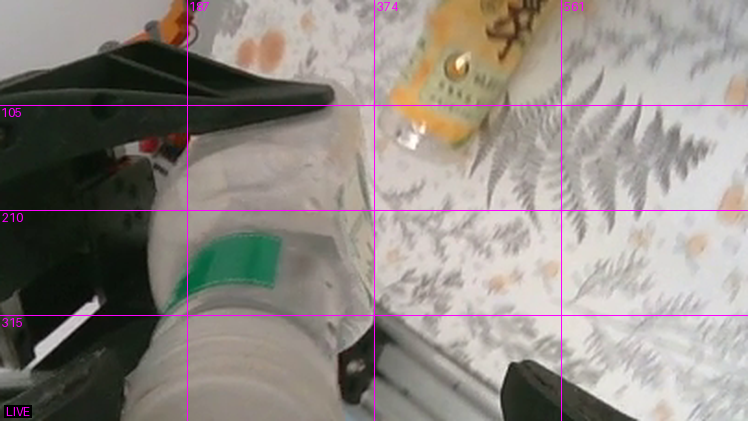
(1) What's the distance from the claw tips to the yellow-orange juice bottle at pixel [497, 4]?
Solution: The yellow-orange juice bottle at pixel [497, 4] is 347 mm away.
